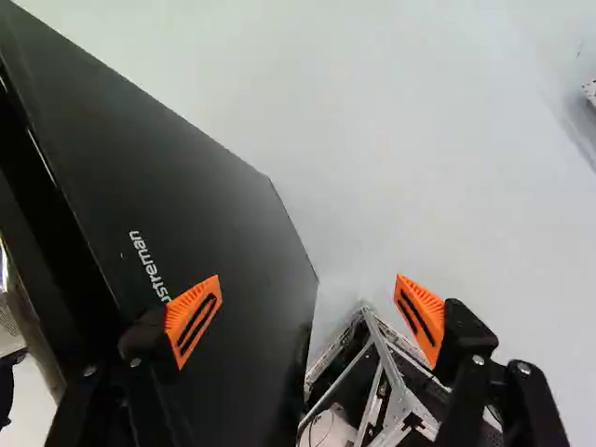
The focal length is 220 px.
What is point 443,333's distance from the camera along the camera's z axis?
117mm

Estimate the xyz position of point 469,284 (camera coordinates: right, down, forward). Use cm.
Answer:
(63.1, 19.6, 85.0)

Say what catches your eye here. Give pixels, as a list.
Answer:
- dark door (205, 196)

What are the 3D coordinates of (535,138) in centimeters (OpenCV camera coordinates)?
(86.5, -36.1, 81.3)

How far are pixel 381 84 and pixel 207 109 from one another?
689 mm

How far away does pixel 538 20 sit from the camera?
798 mm

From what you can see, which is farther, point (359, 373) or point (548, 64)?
point (548, 64)

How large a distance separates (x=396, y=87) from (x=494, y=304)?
915mm

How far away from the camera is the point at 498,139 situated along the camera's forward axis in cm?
81.5

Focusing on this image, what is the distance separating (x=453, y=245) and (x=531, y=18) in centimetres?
94.1

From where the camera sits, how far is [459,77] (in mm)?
812

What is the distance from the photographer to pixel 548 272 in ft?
2.720

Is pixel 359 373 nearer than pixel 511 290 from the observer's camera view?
Yes

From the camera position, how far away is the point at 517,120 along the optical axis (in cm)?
80.9

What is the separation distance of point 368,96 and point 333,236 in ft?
1.784

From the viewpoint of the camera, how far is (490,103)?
31.90 inches

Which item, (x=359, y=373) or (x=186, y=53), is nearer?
(x=359, y=373)

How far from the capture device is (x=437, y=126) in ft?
2.710
